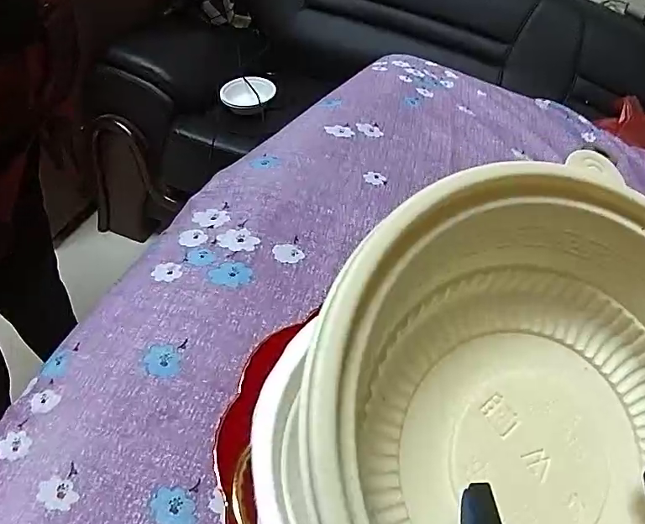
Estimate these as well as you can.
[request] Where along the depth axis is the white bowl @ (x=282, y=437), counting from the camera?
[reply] 12.3 cm.
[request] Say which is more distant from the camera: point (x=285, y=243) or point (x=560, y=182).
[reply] Point (x=285, y=243).
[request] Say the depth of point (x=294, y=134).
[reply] 47.5 cm.
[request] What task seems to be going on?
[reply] Handling or stacking disposable bowls
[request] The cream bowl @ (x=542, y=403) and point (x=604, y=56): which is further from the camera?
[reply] Point (x=604, y=56).
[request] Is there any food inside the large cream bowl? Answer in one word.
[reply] No
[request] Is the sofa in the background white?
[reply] No, it is black.
